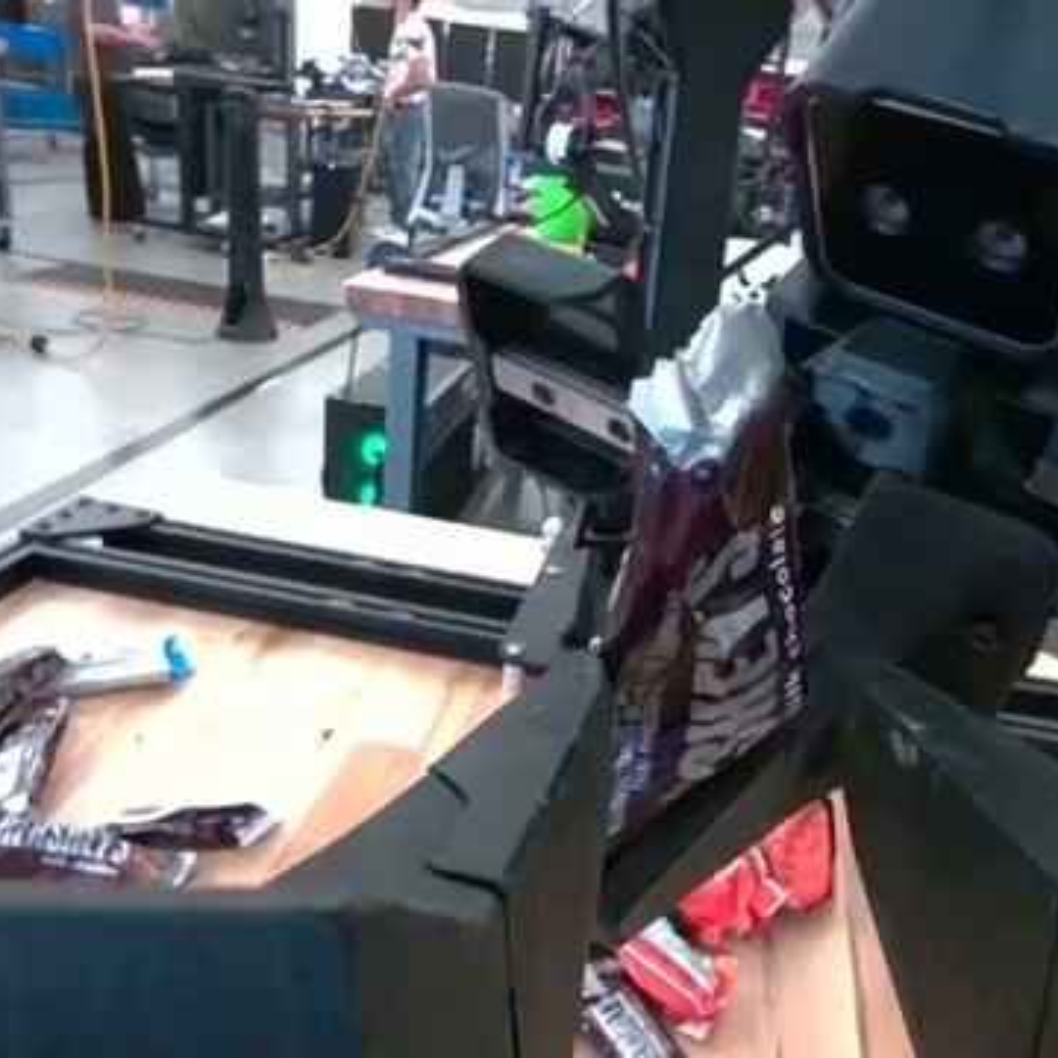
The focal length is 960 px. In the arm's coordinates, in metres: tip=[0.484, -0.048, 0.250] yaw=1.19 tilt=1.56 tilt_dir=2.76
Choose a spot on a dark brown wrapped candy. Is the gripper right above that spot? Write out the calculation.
Dark brown wrapped candy: pixel (703, 636)
Where the gripper would land: below the image
Gap right in the image ≈ -0.005 m
Gap up in the image ≈ 0.007 m
Image right, in the arm's axes = (cos(yaw), sin(yaw)) = (cos(1.19), sin(1.19)) = (0.372, 0.928)
Image up, in the arm's axes = (-sin(yaw), cos(yaw)) = (-0.928, 0.372)
Move = gap right * image right + gap up * image up = -0.005 * (0.372, 0.928) + 0.007 * (-0.928, 0.372) = (-0.008, -0.002) m
Target = tip + move = (0.484, -0.048) + (-0.008, -0.002) = (0.476, -0.050) m
Length of the move = sqrt((-0.008)^2 + (-0.002)^2) = 0.008 m
Lined up (within 0.02 m)? 0.008 < 0.02, so yes
